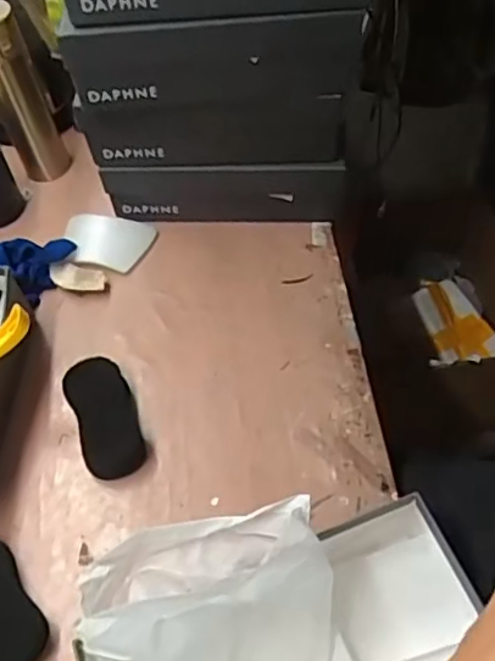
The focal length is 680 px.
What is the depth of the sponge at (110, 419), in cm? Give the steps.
Opposite edges: (88, 358), (124, 478)
Actual size ≈ 13.2 cm
Apparent size = √((124 - 88)² + (478 - 358)²) = 125 px
Distance = focal length · actual size / apparent size = 680 · 13.2 / 125 = 71.8 cm
